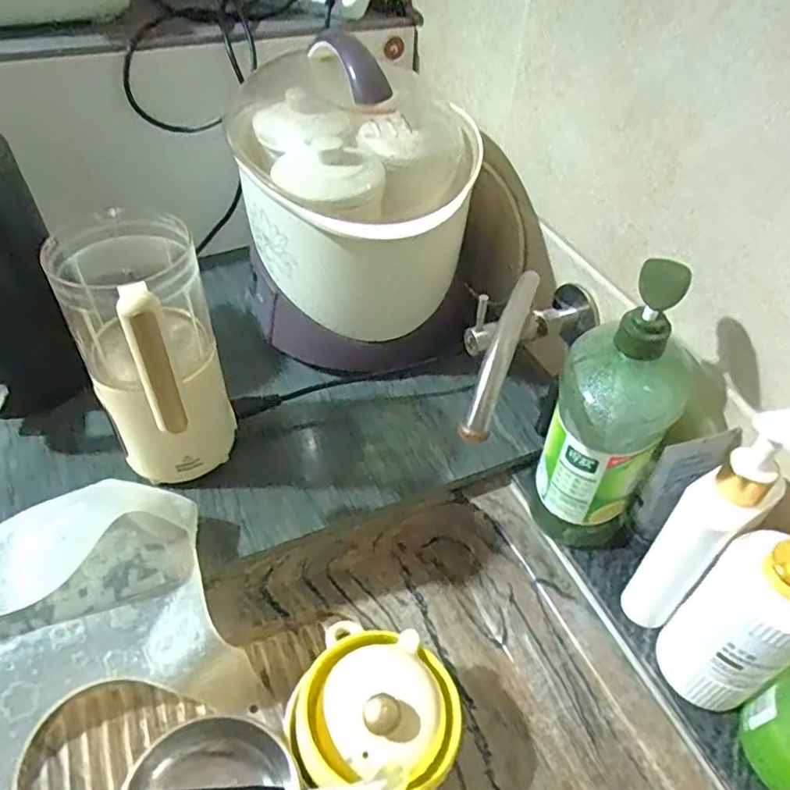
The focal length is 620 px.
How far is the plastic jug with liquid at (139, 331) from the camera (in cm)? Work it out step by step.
Opposite edges: (98, 213), (207, 474)
Physical span ≈ 23.6 cm
Span in pixels = sqrt((207 - 98)^2 + (474 - 213)^2) = 283 px
Distance from the camera = focal length * physical span / span in pixels = 620 * 23.6 / 283 = 51.7 cm
